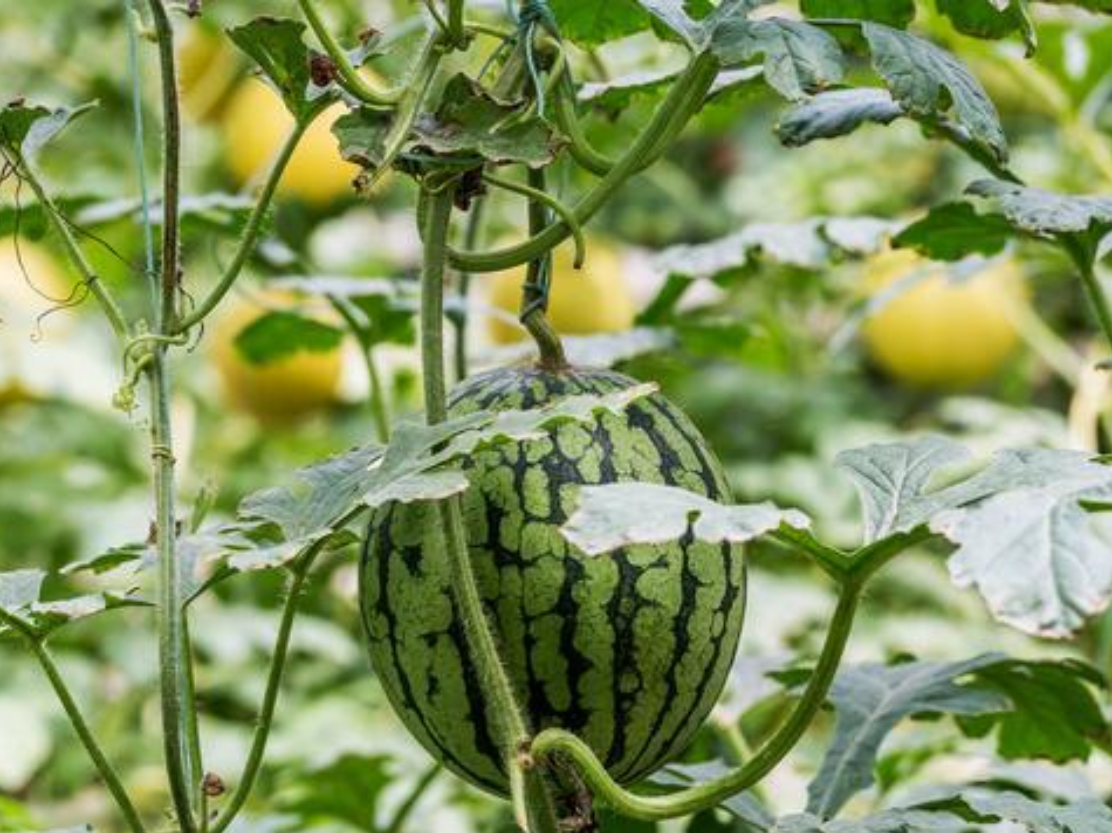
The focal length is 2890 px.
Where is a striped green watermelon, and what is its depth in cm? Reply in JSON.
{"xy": [553, 595], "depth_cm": 115.7}
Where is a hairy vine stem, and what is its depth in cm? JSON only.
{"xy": [483, 635], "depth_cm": 113.1}
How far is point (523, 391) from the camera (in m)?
1.222
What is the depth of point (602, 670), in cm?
116.2
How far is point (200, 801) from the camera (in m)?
1.221
